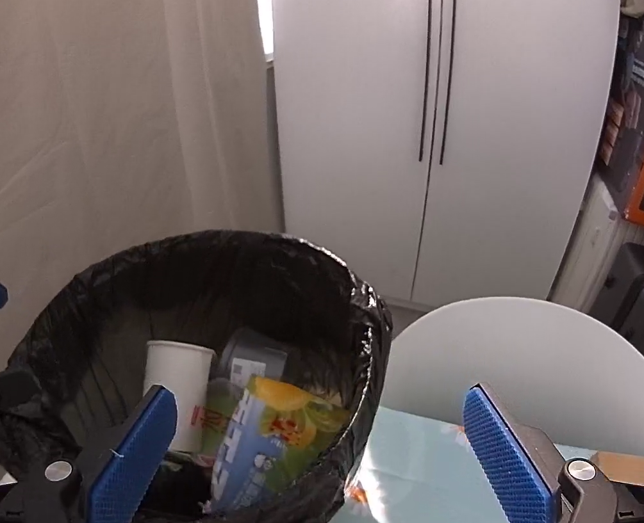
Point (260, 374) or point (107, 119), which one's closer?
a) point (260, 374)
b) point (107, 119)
a)
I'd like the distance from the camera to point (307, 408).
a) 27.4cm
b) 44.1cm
a)
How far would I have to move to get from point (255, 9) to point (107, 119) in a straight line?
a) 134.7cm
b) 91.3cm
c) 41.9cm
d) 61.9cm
d)
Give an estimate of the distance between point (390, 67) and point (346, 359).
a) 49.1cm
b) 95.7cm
b)
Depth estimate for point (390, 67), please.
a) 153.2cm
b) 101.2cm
b)
